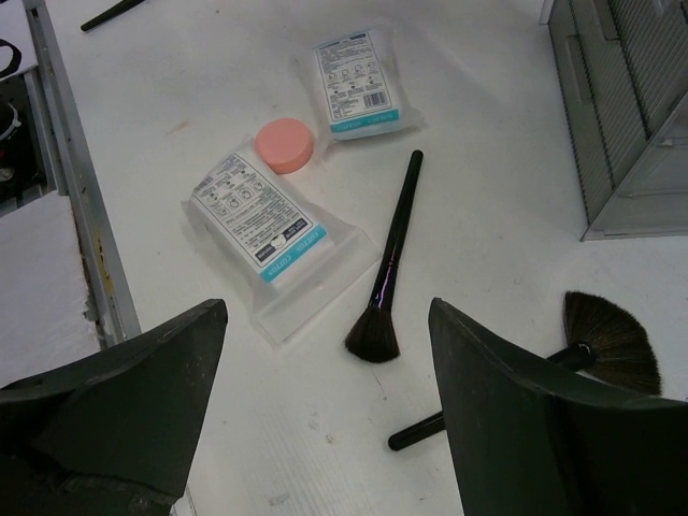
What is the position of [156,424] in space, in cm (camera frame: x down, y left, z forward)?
(3.7, 4.3, 9.6)

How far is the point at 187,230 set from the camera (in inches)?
15.56

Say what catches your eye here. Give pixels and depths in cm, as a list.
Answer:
- straight brush (389, 269): 33.3 cm
- grey drawers (624, 108): 26.1 cm
- fan brush (613, 342): 28.1 cm
- round pink puff (285, 145): 39.5 cm

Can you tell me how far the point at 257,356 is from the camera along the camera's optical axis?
331 mm

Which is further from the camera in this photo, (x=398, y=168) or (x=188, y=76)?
(x=188, y=76)

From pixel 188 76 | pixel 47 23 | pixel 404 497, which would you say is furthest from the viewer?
pixel 47 23

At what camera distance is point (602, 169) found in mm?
295

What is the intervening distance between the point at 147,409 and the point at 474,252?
28.7cm

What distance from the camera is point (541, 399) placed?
67 millimetres

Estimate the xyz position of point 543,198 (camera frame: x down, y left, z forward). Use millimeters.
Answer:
(-54, -163, 343)

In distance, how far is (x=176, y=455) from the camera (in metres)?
0.108

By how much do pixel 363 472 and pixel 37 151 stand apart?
1.620 ft

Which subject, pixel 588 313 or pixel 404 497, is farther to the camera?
pixel 588 313

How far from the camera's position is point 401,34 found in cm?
45.4

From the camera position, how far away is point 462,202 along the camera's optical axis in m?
0.355

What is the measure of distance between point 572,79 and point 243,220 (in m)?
0.294

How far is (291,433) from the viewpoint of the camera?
0.302m

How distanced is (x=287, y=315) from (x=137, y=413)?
243mm
